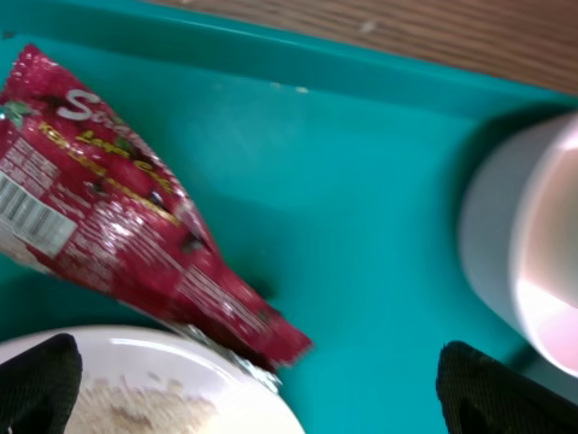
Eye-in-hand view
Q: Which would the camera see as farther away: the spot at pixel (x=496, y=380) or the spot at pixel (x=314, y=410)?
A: spot at pixel (x=314, y=410)
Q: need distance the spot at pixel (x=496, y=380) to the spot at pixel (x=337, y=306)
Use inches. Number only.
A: 4.5
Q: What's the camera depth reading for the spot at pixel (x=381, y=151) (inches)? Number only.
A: 7.1
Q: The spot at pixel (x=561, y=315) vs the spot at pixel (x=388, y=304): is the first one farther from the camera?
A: nope
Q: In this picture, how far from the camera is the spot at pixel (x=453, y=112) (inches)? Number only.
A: 7.2
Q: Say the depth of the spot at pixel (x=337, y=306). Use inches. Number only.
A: 7.4
